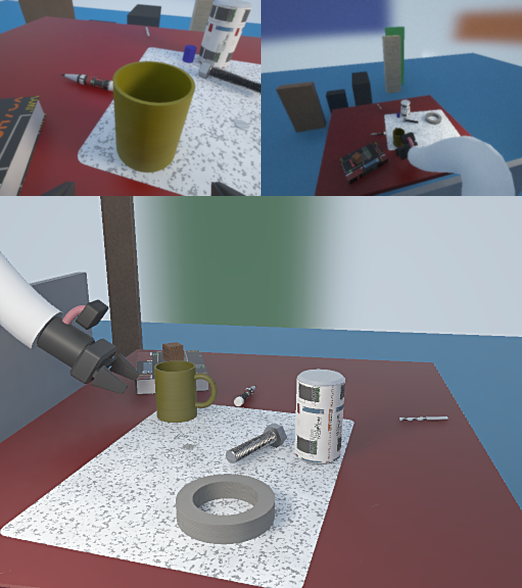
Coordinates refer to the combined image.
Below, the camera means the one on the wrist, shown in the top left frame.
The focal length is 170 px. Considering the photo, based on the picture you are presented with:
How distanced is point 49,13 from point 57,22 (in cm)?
105.5

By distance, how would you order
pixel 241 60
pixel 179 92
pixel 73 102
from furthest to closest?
pixel 241 60, pixel 73 102, pixel 179 92

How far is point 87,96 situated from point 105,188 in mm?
144

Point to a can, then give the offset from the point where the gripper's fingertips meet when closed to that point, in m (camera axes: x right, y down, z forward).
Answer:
(223, 31), offset (0.162, -0.179, 0.197)

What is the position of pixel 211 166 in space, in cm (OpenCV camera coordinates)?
(8.5, 7.2, 17.4)

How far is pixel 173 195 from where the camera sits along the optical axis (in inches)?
5.98

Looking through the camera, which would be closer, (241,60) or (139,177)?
(139,177)

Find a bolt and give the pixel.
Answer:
(228, 76)

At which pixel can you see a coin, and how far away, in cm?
[241,124], 21.9 cm

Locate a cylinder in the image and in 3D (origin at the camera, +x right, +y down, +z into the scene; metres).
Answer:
(189, 54), at (0.126, -0.093, 0.353)

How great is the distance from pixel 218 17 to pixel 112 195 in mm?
322

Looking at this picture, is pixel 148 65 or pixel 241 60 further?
pixel 241 60

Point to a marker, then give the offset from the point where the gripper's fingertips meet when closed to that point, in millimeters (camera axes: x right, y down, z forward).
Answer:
[91, 81], offset (-69, -84, 174)

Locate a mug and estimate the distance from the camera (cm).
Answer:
(147, 121), 12.5 cm

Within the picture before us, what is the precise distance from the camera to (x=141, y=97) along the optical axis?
19.2cm

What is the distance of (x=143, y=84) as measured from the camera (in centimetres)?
18.2

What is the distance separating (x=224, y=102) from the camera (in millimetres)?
259

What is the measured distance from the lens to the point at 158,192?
154mm

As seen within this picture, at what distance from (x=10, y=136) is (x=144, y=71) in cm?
14.1

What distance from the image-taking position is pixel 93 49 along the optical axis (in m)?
0.411

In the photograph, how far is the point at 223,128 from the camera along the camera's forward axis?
21.6 centimetres

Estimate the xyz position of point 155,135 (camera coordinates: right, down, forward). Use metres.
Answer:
(0.020, 0.030, 0.134)

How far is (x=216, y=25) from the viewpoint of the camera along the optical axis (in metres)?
0.302
